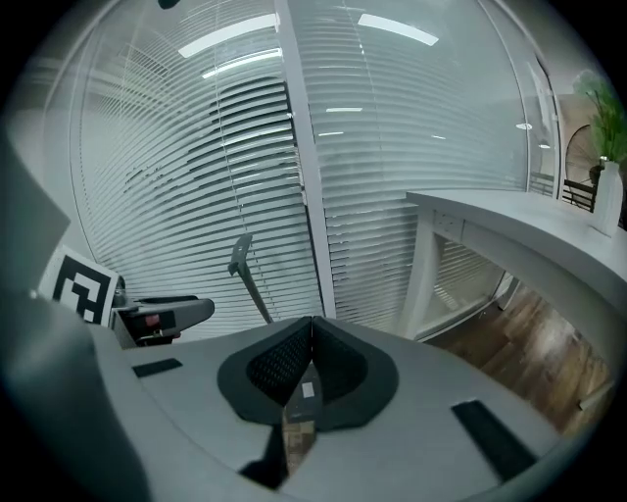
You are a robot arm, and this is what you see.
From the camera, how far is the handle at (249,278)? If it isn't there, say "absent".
19.8 cm

